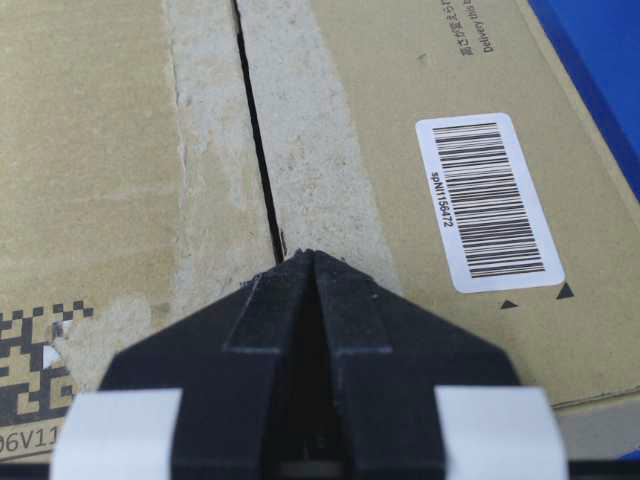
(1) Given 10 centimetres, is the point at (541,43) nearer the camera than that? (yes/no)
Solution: No
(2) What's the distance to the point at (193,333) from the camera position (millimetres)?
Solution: 106 millimetres
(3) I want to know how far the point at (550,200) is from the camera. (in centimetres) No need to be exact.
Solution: 17 centimetres
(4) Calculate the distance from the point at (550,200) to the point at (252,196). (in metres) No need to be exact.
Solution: 0.08 metres
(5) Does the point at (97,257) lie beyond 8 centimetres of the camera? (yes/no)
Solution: Yes
